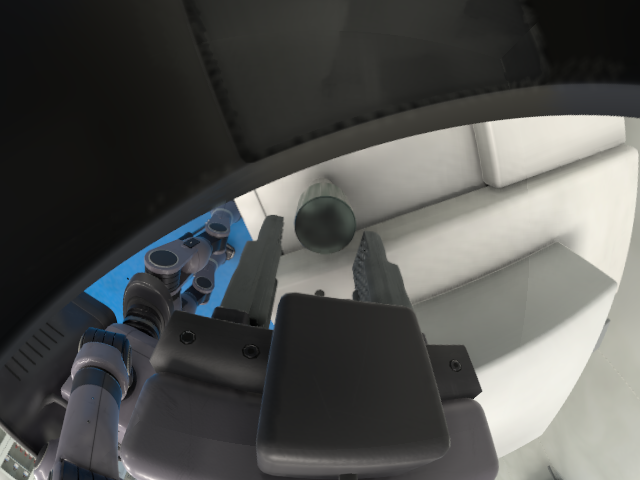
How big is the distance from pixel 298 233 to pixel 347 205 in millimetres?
32

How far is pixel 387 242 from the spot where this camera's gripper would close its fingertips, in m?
0.07

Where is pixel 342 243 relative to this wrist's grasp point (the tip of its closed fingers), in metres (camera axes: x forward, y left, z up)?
(-0.005, -0.013, 0.000)

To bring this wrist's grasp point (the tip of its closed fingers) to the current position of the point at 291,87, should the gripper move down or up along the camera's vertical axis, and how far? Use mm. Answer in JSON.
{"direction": "up", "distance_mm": 54}

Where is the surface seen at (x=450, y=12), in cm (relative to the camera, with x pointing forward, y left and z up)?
(6.7, -5.0, 8.7)

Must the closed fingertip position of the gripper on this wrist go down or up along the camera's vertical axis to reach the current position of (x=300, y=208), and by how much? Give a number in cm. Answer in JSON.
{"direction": "up", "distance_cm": 1.9}

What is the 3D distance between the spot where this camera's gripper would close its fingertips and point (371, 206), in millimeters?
99

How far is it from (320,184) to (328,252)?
0.05 m

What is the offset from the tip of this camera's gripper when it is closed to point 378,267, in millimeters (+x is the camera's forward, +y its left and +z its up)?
(-34, -28, -11)

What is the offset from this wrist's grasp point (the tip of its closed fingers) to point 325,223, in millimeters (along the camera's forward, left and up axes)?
(-10, -3, 11)

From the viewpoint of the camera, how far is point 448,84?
0.261 feet

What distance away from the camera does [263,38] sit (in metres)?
0.07

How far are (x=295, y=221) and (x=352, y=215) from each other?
32 millimetres

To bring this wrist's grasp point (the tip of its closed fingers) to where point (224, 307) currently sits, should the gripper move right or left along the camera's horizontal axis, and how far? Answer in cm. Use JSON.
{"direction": "left", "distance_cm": 3.2}

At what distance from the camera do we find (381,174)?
0.23 meters

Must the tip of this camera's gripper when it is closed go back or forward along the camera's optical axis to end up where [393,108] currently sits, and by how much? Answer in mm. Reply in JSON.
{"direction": "back", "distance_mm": 75}

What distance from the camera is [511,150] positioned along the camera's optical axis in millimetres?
188

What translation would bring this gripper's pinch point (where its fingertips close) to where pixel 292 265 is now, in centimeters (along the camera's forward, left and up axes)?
(6.0, 2.3, -1.9)

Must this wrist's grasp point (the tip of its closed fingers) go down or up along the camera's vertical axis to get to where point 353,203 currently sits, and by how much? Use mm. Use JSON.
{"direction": "up", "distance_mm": 35}

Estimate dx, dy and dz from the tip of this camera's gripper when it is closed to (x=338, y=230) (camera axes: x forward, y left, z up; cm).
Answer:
(-0.8, -1.0, 0.7)
